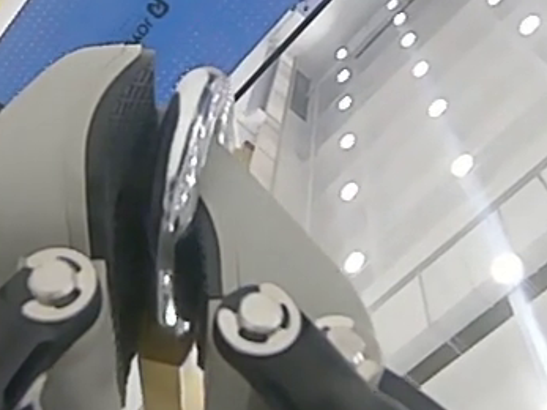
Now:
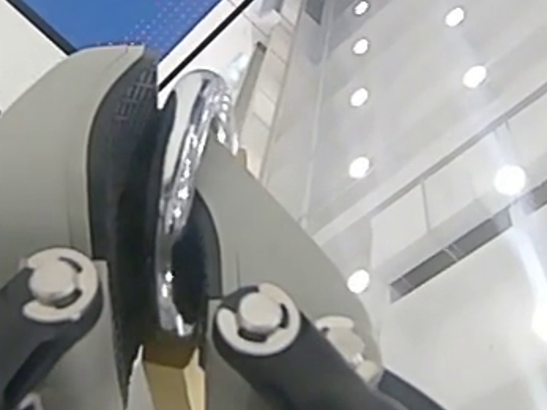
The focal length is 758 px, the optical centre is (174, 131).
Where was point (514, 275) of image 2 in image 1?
[518, 365]
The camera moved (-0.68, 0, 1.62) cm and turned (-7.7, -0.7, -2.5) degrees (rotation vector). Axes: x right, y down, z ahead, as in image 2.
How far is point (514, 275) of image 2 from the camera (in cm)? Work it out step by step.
Match in image 1: (518, 365)
Lens distortion: small
Without the rotation = (518, 365) rotated by (7.7, 0.7, 2.5) degrees = (510, 273)
Shift in x = 510 - 514 = -4 px, too small to triangulate
Estimated depth ~ 829.9 cm
